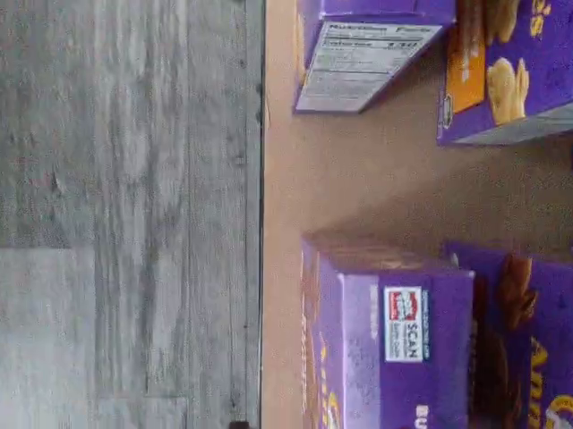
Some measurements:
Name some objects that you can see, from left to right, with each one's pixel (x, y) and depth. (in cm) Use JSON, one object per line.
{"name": "purple cracker box", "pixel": [347, 52], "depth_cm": 22.0}
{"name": "purple cracker box", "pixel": [386, 330], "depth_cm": 18.2}
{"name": "purple cracker box", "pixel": [508, 79], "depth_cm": 27.2}
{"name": "purple cracker box", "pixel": [523, 310], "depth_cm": 26.0}

